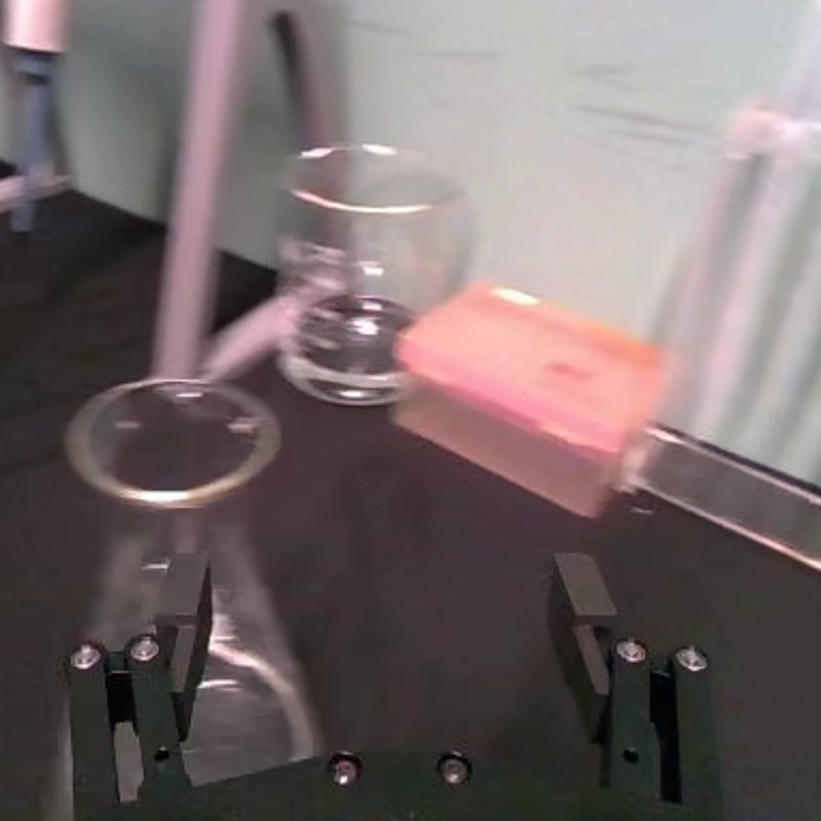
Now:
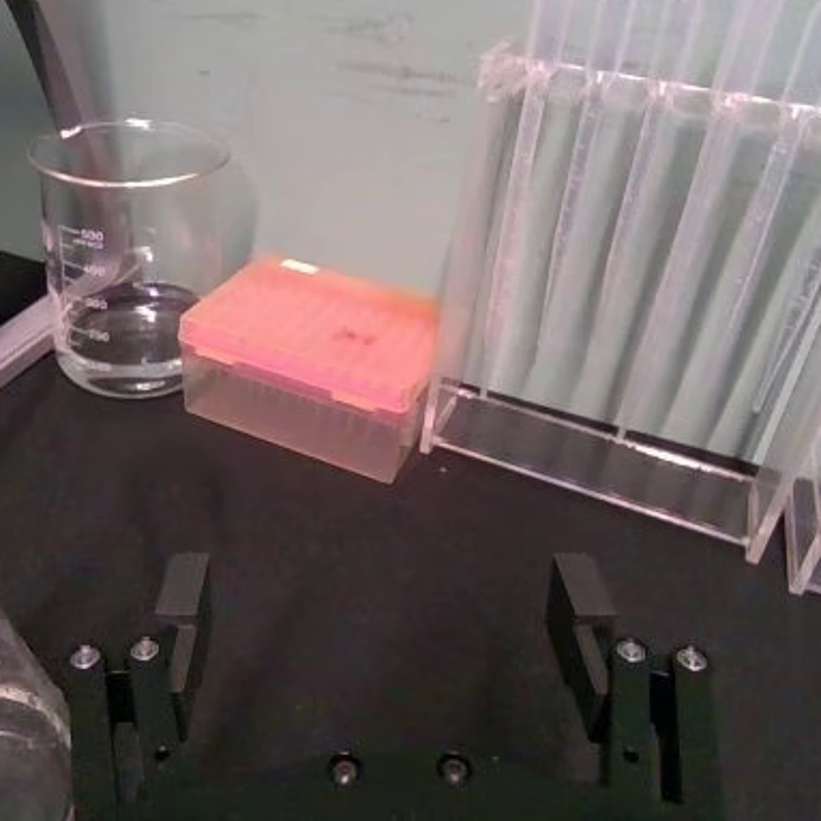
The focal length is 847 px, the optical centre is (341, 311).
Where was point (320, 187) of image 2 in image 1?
[543, 222]
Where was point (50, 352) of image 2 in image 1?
[274, 353]
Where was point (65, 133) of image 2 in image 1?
[307, 154]
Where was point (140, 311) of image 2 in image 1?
[359, 323]
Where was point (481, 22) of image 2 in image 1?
[729, 74]
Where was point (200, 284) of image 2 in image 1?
[419, 303]
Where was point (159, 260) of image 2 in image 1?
[382, 277]
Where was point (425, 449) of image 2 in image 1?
[626, 488]
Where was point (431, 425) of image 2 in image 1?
[636, 466]
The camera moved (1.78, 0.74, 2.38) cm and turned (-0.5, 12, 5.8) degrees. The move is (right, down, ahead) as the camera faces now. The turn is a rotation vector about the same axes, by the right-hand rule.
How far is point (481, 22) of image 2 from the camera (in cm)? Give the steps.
Same point in image 1: (729, 74)
Lens distortion: small
Without the rotation = (729, 74) rotated by (0.5, -12, -5.8) degrees = (508, 55)
Parallax in y = 55 - 22 = 33 px
Pixels from centre = 55 - 311 = -256 px
Depth = (focal length * move down - pixels from centre * move ahead) / parallax = (847 * 0.74 - (-256) * 2.38) / 33 = (626.78 - (-609.28)) / 33 = 1236.06 / 33 = 37.5 cm
